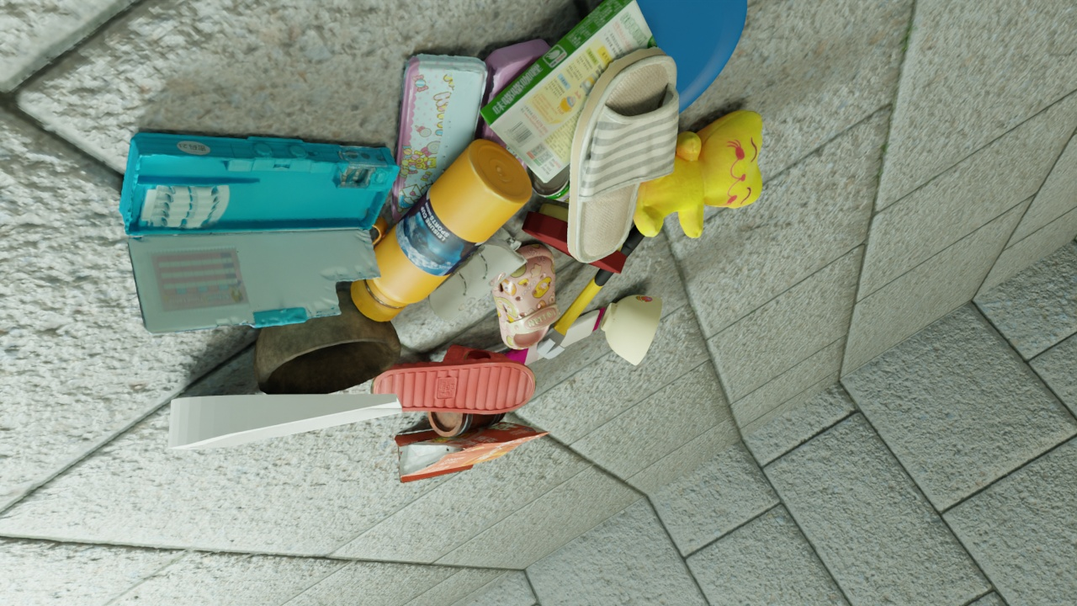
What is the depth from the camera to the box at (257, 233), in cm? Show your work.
Opposite edges: (119, 206), (383, 206)
Physical span across the line of sight ≈ 23.7 cm
Span in pixels = 383 − 119 = 264 px
Focal length ≈ 770 px
Distance = focal length × physical span ÷ span in pixels = 770 × 23.7 ÷ 264 = 69.1 cm
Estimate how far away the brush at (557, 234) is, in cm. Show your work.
Opposite edges: (528, 212), (626, 260)
Physical span across the line of sight ≈ 13.7 cm
Span in pixels = √((626 − 528)² + (260 − 212)²) = 109 px
Distance = focal length × physical span ÷ span in pixels = 770 × 13.7 ÷ 109 = 96.8 cm
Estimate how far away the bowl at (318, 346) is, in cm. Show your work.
Opposite edges: (264, 392), (389, 321)
Physical span across the line of sight ≈ 16.4 cm
Span in pixels = √((389 − 264)² + (392 − 321)²) = 144 px
Distance = focal length × physical span ÷ span in pixels = 770 × 16.4 ÷ 144 = 87.7 cm
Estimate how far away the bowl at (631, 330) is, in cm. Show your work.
Opposite edges: (633, 295), (633, 365)
Physical span across the line of sight ≈ 11.5 cm
Span in pixels = 365 − 295 = 70 px
Distance = focal length × physical span ÷ span in pixels = 770 × 11.5 ÷ 70 = 126.5 cm
